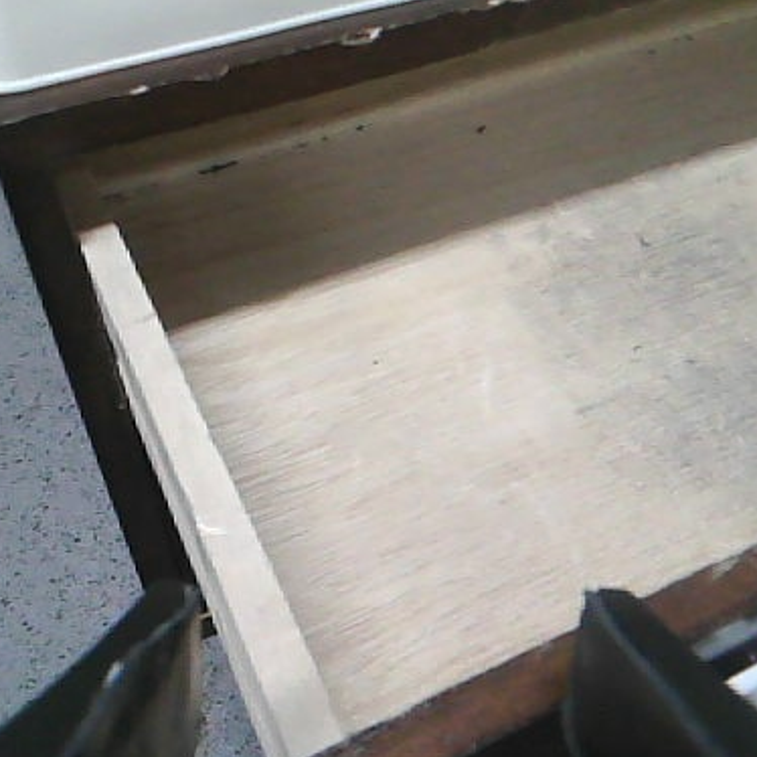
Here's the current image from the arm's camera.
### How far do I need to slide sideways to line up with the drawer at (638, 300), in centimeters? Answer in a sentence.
The lateral shift required before the jaws line up with the drawer at (638, 300) is 7.6 centimeters to the right.

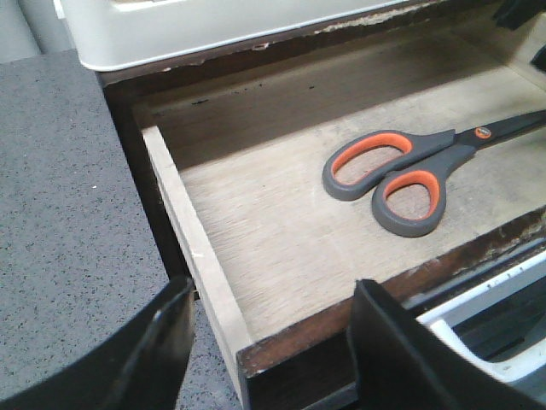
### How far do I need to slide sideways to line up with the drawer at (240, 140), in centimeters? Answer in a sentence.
The lateral shift required before the jaws line up with the drawer at (240, 140) is 2.1 centimeters to the left.

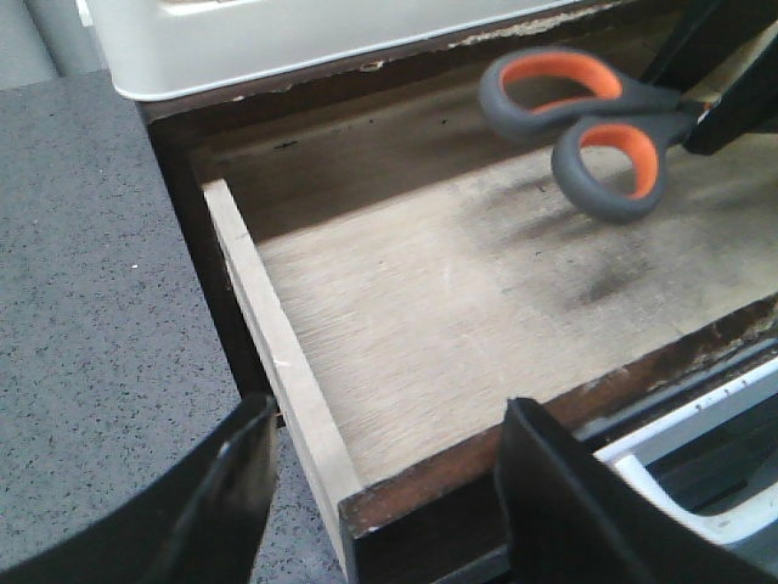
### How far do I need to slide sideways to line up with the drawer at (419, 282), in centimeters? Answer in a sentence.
The lateral shift required before the jaws line up with the drawer at (419, 282) is 1.6 centimeters to the right.

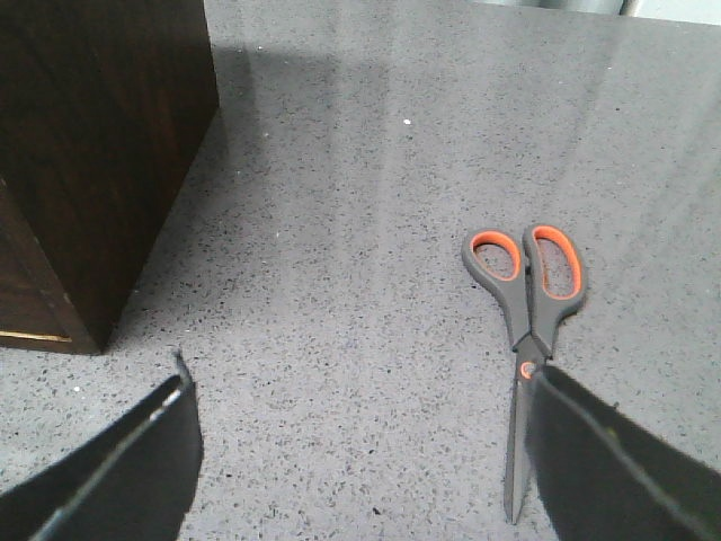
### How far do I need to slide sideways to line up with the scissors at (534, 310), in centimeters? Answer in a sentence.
The lateral shift required before the jaws line up with the scissors at (534, 310) is 10.4 centimeters to the right.

